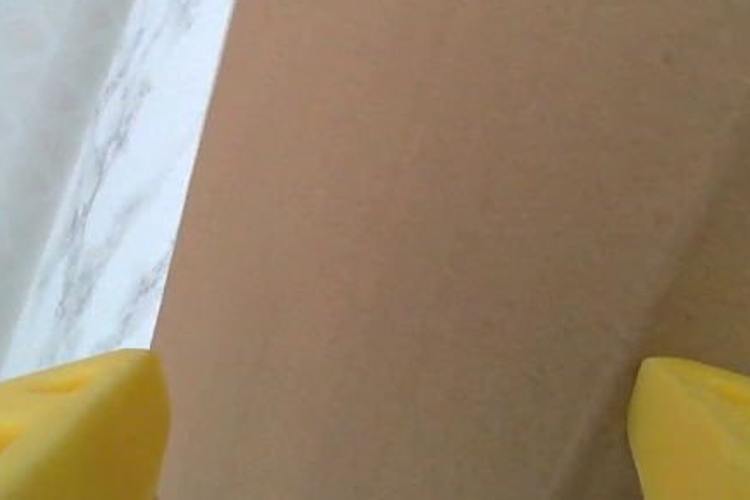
1. Compared with the jaws, is the brown cardboard at [495, 175] on the left or the right? Reply in plain English.
That's right.
2. What depth would a depth sensor at the camera report for the brown cardboard at [495, 175]? Reply in plain English.
The camera is 11.6 cm from the brown cardboard at [495, 175].
3. Vertically, in the gripper's view, how far is the brown cardboard at [495, 175] from the jaws' center line? Reply in plain English.
Shift 1.6 cm up to line up.
